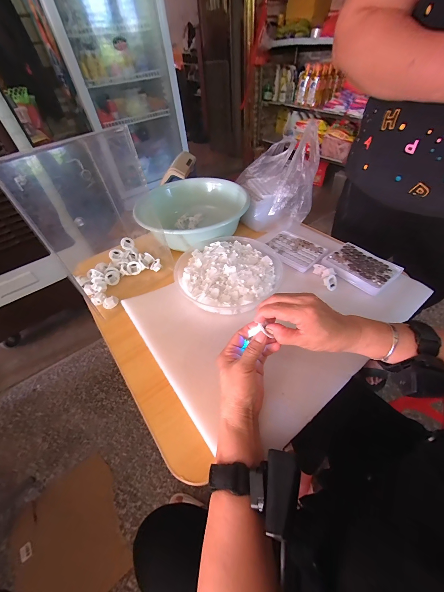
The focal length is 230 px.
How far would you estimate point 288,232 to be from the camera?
611mm

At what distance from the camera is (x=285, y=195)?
552 millimetres

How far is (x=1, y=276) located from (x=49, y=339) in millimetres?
448

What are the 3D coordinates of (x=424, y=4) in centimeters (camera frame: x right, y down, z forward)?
(34.1, -49.2, 39.6)

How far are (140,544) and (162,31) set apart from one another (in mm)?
2213

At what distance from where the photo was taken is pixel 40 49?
147.3 cm

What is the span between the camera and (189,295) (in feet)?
1.521

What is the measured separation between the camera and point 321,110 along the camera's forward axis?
2.076m

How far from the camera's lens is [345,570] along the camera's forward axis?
0.648 ft

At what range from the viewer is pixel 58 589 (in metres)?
0.701

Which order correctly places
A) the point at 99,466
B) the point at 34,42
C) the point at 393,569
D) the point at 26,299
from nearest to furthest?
the point at 393,569, the point at 99,466, the point at 26,299, the point at 34,42

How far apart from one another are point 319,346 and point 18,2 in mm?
2464

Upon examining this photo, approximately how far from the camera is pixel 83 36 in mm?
1223

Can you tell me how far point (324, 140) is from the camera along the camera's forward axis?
212.0cm

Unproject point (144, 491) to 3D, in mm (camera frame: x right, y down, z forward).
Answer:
(-284, 719, 862)

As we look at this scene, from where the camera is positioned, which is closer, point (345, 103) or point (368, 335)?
point (368, 335)

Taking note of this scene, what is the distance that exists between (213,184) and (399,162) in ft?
1.514

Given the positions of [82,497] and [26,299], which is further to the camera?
[26,299]

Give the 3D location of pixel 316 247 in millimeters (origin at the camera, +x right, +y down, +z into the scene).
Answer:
(225, -116, 560)

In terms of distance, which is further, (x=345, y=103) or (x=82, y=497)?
(x=345, y=103)

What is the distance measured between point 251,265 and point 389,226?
0.380 metres

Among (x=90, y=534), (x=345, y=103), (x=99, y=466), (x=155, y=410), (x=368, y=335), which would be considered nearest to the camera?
(x=368, y=335)

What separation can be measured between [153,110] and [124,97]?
0.696ft
